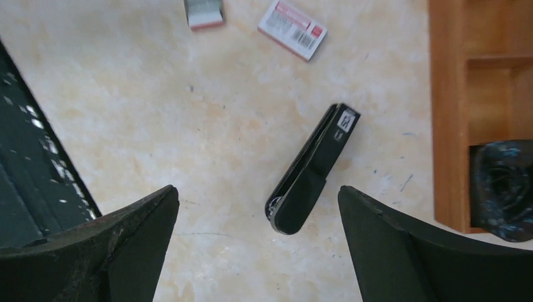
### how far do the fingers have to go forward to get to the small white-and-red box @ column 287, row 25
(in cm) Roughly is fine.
About 22 centimeters

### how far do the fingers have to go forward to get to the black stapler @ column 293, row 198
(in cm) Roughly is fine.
About 5 centimeters

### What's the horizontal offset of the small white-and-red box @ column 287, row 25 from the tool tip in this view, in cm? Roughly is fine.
Right 3 centimeters

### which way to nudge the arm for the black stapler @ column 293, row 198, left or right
Right

